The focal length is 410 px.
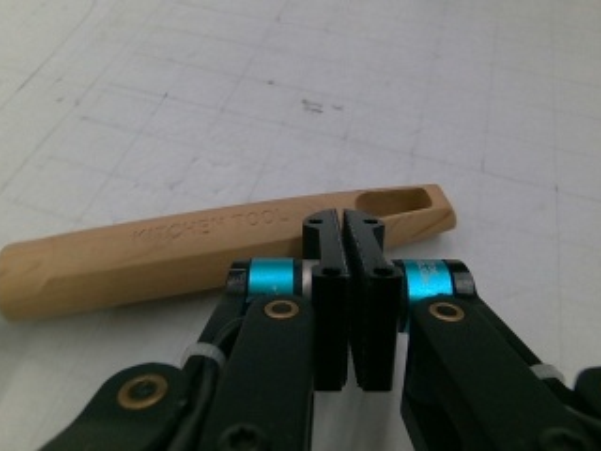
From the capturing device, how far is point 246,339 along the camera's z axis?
6.1 centimetres

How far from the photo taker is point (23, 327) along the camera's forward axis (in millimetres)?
109

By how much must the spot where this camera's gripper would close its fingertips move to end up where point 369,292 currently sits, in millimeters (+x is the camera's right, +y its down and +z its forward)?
(3, 5, -40)

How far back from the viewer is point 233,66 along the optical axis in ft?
0.548

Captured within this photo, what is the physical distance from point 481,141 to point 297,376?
0.411 feet

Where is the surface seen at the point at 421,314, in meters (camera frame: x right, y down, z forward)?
(0.020, 0.015, 0.068)

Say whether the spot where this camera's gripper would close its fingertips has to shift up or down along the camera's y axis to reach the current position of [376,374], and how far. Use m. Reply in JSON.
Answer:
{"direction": "down", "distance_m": 0.021}

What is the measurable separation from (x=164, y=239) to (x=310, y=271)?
45 mm

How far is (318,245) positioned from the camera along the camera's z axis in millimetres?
88

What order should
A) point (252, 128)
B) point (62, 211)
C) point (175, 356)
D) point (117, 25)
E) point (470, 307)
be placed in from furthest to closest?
point (117, 25) → point (252, 128) → point (62, 211) → point (175, 356) → point (470, 307)

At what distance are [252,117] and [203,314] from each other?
77 mm

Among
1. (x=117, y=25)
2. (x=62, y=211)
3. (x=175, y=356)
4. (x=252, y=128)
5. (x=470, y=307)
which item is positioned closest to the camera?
(x=470, y=307)

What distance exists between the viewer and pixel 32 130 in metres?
0.147

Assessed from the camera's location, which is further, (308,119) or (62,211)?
(308,119)

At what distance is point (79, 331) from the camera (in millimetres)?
109

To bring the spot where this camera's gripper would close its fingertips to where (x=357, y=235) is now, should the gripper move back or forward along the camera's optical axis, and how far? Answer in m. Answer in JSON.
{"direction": "back", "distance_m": 0.027}

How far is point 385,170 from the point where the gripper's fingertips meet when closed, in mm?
42

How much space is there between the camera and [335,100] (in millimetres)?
158

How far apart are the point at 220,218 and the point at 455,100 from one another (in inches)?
4.41

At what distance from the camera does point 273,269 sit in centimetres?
8.1

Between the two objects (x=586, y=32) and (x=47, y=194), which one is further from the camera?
(x=586, y=32)

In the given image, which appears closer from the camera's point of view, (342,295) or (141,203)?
(342,295)

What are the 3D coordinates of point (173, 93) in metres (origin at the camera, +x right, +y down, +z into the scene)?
(-0.049, -0.052, 0.159)

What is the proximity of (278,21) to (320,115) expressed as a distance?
6.2 centimetres

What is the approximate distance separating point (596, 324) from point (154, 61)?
0.593 ft

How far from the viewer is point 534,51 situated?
0.176m

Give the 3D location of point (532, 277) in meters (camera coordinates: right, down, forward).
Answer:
(0.069, 0.015, 0.120)
